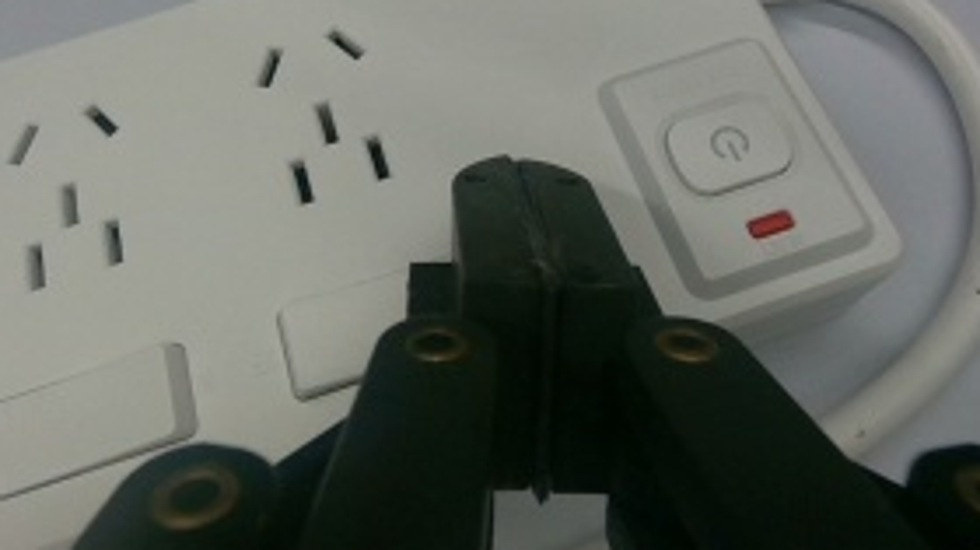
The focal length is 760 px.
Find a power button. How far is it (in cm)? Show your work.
Location: (729, 145)
Opposite edges: (676, 164), (782, 128)
Size in the image = √((782 - 676)² + (164 - 128)²) = 112 px
Real size ≈ 1.7 cm
Depth = focal length · real size / size in the image = 760 · 1.7 / 112 = 11.5 cm
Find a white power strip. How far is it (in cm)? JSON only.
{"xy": [57, 260], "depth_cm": 12.0}
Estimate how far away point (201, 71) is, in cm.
13.3
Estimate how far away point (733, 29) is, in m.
0.127
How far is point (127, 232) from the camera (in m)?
0.121
